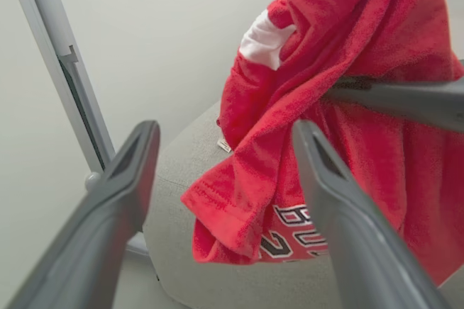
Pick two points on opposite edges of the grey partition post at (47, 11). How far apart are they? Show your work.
True size ~ 6.7 cm
Endpoints: (27, 19), (62, 6)
Apparent size = sqrt((62 - 27)**2 + (19 - 6)**2) = 37 px
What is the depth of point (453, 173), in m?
0.178
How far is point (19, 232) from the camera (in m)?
0.607
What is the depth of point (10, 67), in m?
0.582
